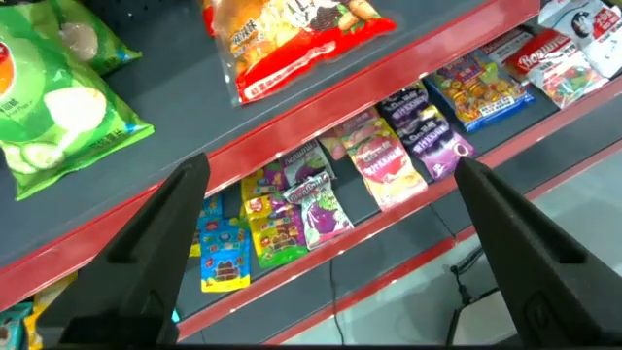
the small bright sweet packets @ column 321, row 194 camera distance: 27in
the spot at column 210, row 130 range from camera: 13in
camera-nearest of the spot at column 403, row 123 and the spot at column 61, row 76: The spot at column 61, row 76
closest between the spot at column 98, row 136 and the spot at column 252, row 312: The spot at column 98, row 136
